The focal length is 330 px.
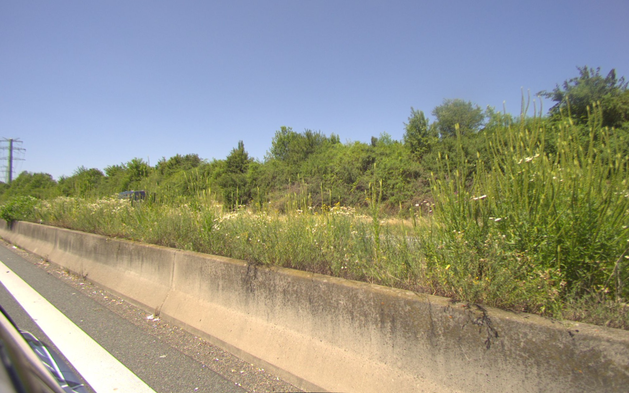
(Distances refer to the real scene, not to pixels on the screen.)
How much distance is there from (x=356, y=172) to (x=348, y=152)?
14.0 feet

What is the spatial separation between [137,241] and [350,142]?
1506 inches

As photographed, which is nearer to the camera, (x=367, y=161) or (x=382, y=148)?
(x=367, y=161)

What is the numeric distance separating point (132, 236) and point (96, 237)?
1.37 metres

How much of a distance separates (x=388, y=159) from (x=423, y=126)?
180 inches

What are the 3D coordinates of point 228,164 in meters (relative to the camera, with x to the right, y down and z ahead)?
(-11.33, -4.12, 45.55)

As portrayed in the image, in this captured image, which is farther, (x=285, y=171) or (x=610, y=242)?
(x=285, y=171)

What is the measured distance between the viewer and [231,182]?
3972 centimetres

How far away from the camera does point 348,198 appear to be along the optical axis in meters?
29.6

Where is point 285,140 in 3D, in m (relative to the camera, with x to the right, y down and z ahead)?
(-3.77, -8.40, 51.27)

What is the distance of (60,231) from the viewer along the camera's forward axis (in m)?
8.04

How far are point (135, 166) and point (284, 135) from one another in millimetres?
36120

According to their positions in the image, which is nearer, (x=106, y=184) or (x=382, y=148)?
(x=382, y=148)

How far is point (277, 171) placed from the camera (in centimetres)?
4024

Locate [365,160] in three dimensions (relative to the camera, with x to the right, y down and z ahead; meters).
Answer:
(5.15, -3.12, 30.40)

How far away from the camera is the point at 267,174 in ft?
133

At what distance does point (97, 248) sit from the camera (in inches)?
242

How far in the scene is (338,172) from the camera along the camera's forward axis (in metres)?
30.2

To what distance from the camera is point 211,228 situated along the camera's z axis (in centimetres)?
460

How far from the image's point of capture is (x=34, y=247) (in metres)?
9.34

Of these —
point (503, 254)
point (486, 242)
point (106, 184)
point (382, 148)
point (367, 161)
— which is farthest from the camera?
point (106, 184)

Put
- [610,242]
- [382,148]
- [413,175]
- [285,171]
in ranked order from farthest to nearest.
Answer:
[285,171] > [382,148] > [413,175] > [610,242]

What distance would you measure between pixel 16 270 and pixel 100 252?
117 inches
